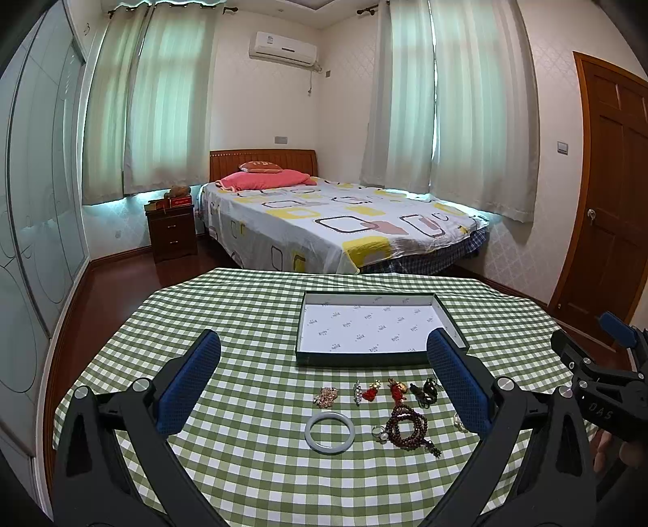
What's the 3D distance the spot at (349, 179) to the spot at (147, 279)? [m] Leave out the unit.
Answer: 2.24
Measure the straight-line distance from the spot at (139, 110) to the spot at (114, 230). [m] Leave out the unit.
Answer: 1.16
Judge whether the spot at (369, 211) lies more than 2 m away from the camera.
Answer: No
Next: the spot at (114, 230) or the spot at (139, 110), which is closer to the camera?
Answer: spot at (139, 110)
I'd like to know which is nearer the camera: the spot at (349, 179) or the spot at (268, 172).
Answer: spot at (268, 172)
